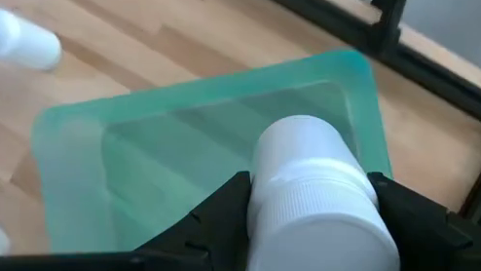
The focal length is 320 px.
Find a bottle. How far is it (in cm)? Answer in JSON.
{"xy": [4, 36], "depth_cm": 24.2}
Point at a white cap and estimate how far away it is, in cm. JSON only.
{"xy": [324, 257], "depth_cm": 6.8}
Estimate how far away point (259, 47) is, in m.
0.292
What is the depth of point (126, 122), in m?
0.294
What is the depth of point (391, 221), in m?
0.082
